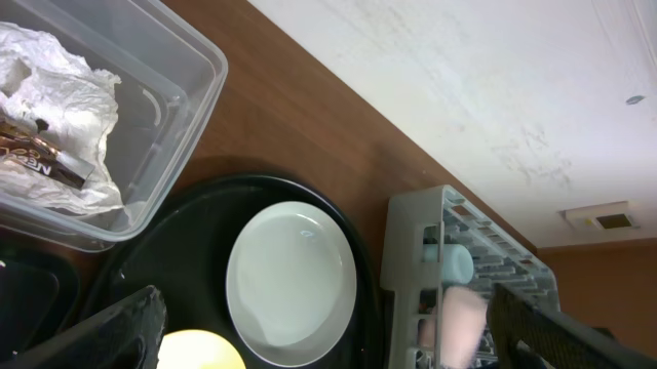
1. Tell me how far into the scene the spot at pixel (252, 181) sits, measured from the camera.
39.8 centimetres from the camera.
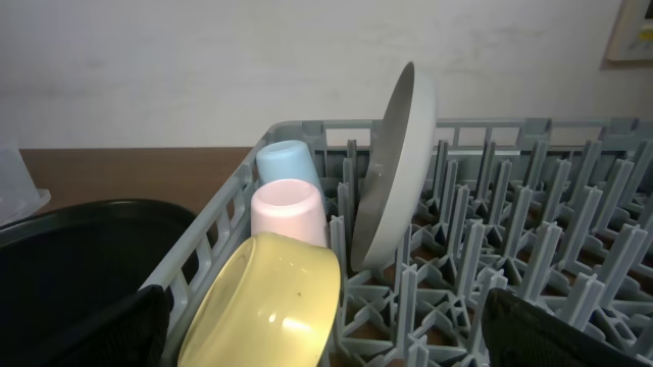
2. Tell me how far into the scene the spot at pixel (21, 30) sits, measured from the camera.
61.1 centimetres from the camera.
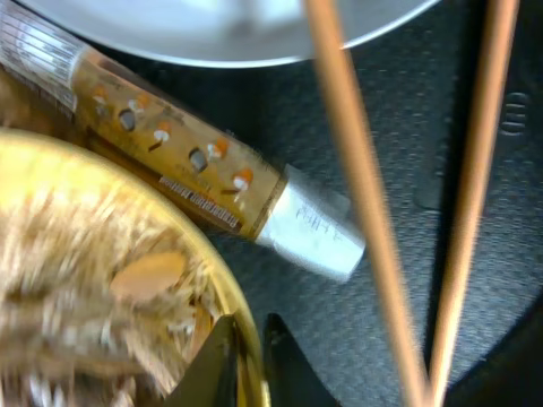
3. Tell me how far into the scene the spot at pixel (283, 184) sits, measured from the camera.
9.0 centimetres from the camera.
